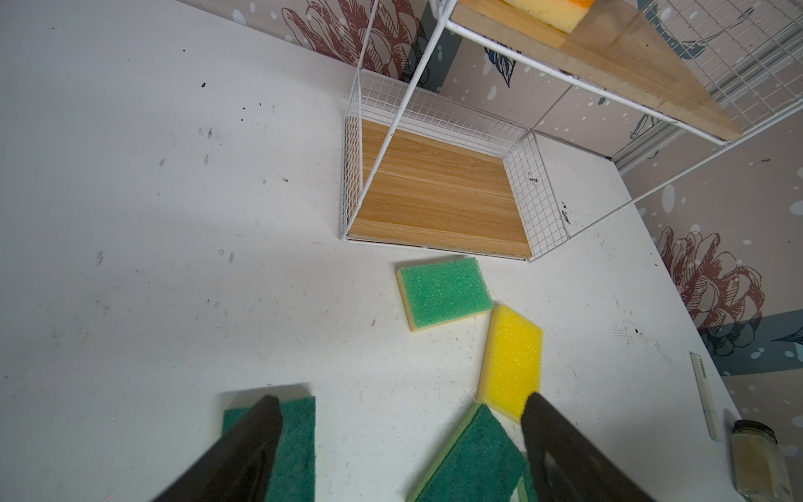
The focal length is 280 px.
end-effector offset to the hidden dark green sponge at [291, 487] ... 81 millimeters to the left / 161 millimeters down / 54 millimeters forward.
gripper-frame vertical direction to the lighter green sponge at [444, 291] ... Down.
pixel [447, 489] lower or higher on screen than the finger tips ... Lower.
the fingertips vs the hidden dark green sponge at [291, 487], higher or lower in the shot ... Higher.
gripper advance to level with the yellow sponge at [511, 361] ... 181 millimeters.
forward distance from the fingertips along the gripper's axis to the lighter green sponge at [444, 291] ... 222 millimeters.
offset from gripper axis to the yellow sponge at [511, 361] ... 137 millimeters to the right / 181 millimeters down.
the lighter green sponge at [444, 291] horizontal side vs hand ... Right.
